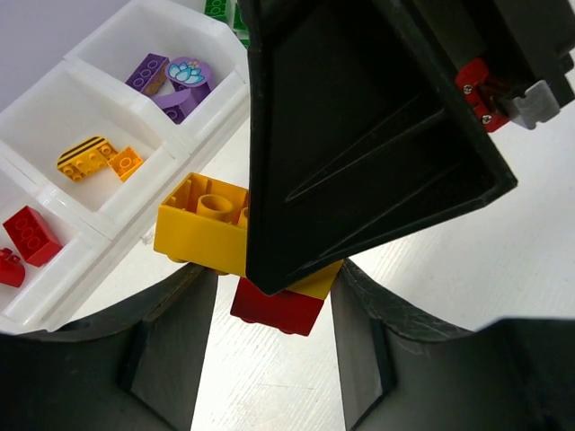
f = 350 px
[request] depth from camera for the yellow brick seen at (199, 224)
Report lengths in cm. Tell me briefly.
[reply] 11.5cm, roughly.
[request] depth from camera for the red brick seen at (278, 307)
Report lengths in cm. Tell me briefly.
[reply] 13.0cm, roughly.
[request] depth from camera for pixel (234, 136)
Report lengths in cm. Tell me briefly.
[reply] 41.1cm, roughly.
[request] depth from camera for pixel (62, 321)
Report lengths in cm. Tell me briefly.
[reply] 34.7cm, roughly.
